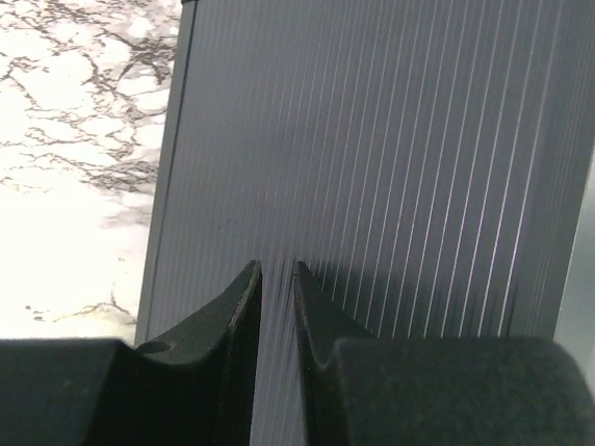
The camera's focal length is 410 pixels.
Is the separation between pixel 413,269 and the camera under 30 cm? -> yep
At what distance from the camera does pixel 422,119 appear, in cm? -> roughly 12.7 cm
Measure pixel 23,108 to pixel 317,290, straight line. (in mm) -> roughly 252 mm
